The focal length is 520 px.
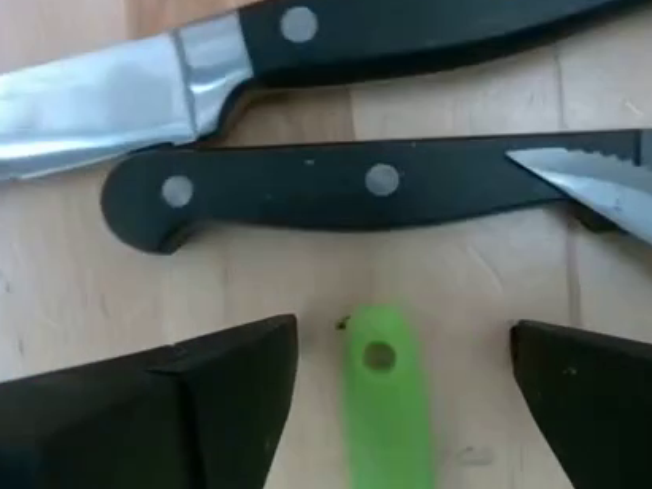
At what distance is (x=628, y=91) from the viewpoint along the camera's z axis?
9.3 centimetres

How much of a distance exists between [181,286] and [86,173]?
0.098 ft

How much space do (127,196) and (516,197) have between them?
70 mm

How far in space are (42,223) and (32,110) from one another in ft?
0.08

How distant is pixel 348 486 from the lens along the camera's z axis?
0.10 m

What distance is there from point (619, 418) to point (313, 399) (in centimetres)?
5.7

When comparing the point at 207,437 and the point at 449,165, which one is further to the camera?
the point at 449,165

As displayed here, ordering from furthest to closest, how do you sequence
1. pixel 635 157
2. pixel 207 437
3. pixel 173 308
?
pixel 173 308 > pixel 635 157 > pixel 207 437

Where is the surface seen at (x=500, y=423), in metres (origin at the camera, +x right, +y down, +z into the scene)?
(0.035, 0.036, 0.100)

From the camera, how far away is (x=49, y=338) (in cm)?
11.1

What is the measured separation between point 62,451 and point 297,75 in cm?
7.1

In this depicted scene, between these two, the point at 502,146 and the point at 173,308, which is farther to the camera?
the point at 173,308

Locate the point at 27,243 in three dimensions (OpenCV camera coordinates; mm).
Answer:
(-61, 0, 111)

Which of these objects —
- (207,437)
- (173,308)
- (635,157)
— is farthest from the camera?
(173,308)

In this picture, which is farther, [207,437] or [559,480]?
[559,480]

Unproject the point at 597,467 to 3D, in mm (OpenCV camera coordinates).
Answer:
(41, 33, 73)

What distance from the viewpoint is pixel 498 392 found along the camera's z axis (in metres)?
0.10

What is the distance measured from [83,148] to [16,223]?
2.5 cm

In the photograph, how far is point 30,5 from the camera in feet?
0.35

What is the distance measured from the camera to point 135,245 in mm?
99

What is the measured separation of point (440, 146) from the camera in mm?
88

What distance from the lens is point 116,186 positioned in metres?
0.10

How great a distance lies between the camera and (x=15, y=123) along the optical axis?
0.331 feet
